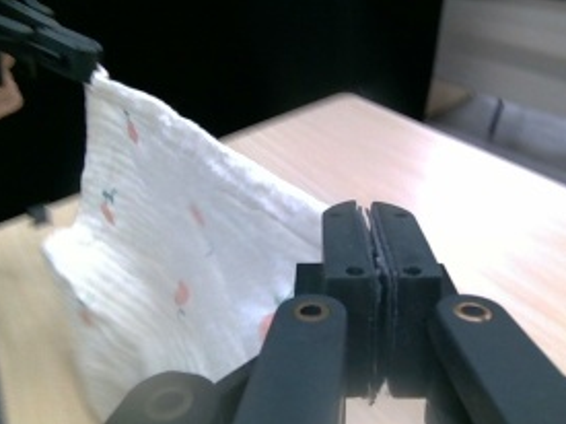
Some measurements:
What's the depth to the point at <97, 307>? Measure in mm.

283

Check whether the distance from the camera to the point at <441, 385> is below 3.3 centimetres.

Nope.

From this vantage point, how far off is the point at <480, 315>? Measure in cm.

6.7

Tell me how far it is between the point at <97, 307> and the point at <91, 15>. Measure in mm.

857

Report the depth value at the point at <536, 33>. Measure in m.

1.407

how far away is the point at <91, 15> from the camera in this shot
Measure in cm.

95.0

